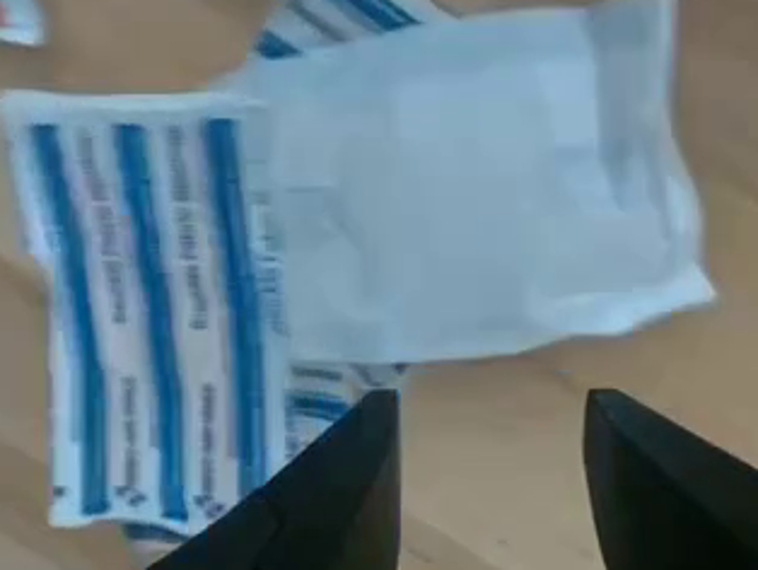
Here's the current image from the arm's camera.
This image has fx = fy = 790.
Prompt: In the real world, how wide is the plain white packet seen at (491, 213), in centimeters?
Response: 7.0 cm

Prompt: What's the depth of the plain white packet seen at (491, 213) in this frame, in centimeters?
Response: 13.5 cm

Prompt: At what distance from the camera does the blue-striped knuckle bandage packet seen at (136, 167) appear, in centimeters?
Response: 14.8 cm

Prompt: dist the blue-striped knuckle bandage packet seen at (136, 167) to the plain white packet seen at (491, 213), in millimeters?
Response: 68 mm

